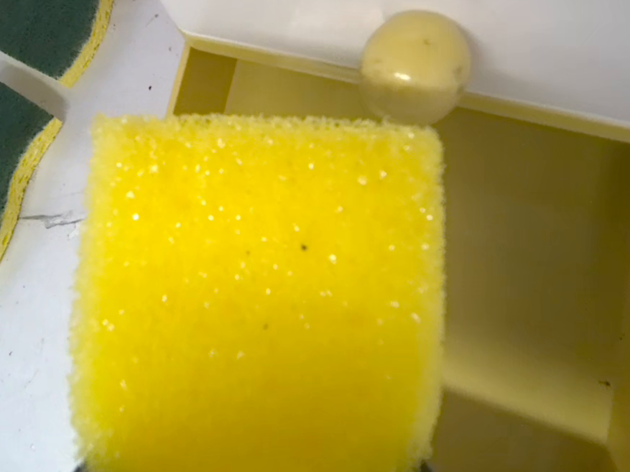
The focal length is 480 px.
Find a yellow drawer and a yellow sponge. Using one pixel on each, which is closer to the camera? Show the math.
Yellow drawer: at (587, 223), depth ≈ 20.4 cm
Yellow sponge: at (261, 303), depth ≈ 8.6 cm
Comparison: 8.6 < 20.4
Closer to the camera: yellow sponge
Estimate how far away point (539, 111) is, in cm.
15.1
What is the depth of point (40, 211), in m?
0.28
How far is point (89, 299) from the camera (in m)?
0.09
